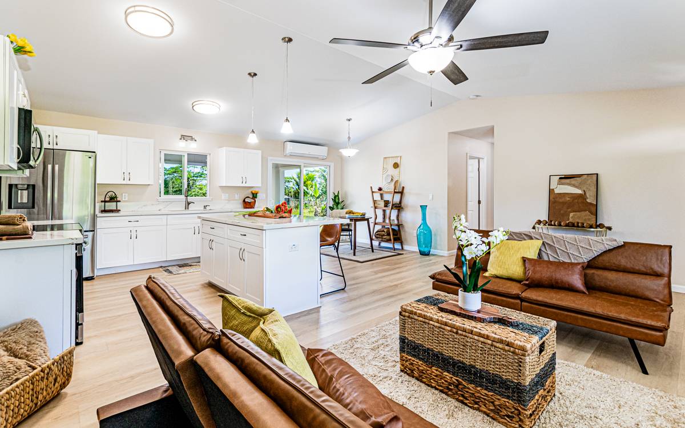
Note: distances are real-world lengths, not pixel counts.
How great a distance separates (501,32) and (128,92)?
15.1ft

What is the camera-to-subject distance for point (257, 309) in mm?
1154

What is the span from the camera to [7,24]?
2.93m

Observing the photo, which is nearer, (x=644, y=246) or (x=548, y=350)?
(x=548, y=350)

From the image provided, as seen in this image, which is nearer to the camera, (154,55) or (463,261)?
(463,261)

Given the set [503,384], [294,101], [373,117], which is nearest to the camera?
[503,384]

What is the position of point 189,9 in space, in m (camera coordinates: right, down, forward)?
(-1.42, -1.90, 2.98)

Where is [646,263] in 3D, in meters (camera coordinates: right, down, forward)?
(2.46, 0.40, 2.60)

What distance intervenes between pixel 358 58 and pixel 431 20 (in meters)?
1.99

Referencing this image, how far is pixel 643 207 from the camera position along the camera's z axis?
4.26 metres

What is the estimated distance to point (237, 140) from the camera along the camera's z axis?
6.42 meters

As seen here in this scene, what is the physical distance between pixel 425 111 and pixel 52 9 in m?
5.60

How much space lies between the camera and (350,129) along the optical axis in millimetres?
6996

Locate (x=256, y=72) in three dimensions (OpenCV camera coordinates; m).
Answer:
(-1.13, -1.86, 4.22)

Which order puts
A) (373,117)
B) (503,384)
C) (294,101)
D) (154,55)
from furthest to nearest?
(373,117)
(294,101)
(154,55)
(503,384)

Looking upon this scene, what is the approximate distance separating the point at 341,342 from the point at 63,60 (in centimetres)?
416

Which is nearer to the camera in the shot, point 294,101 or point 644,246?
point 644,246

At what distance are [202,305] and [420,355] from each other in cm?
243

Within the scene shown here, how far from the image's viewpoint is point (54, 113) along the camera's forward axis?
4570 millimetres

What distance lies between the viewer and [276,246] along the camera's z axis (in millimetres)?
3049

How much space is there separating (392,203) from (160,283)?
5919 mm

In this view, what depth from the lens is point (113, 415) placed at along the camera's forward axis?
3.84 ft

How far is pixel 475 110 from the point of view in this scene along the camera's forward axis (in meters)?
5.86
